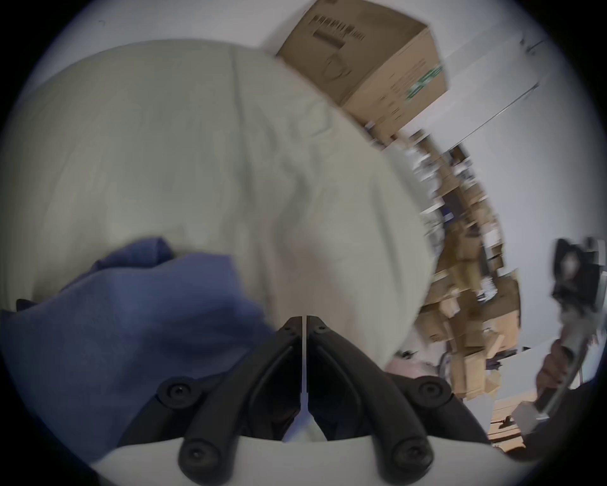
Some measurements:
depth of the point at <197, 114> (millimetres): 159
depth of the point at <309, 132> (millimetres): 285
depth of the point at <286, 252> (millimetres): 166
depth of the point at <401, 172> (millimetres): 547
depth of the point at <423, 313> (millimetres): 1189
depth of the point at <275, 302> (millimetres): 145
